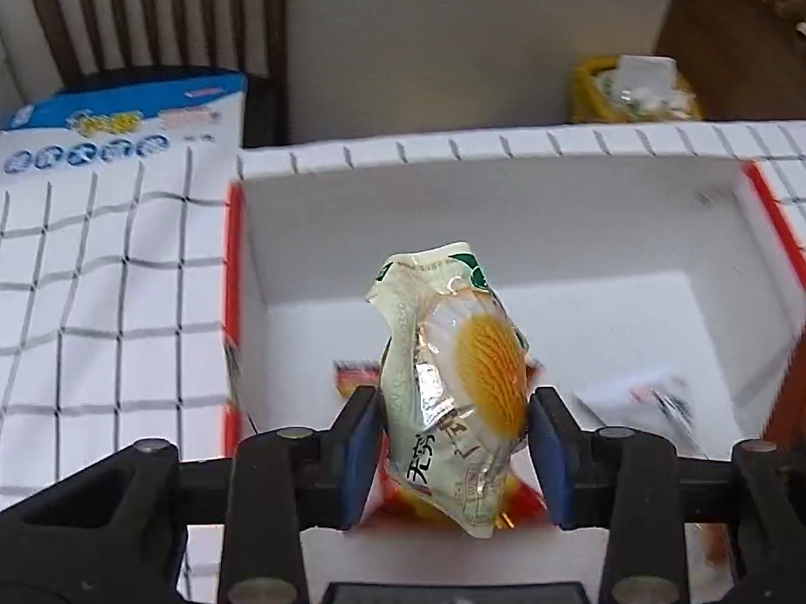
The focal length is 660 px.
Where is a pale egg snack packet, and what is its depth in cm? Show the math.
Pixel: (454, 355)
Endpoints: (383, 399), (525, 384)
Apparent size = √((525 − 383)² + (399 − 384)²) = 143 px
Physical size ≈ 3.1 cm
Distance = focal length × physical size ÷ apparent size = 660 × 3.1 ÷ 143 = 14.3 cm
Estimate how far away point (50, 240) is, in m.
0.374
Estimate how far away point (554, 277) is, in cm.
39.0
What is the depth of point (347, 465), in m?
0.105
